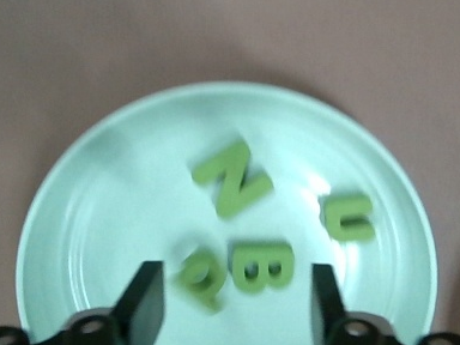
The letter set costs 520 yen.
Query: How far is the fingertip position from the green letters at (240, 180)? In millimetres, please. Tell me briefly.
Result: I estimate 69 mm.
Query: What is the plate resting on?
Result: A plain brownish-grey surface
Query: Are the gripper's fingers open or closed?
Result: The gripper's fingers are open.
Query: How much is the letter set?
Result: 520 yen
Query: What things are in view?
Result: A plate, green letters and gripper fingers
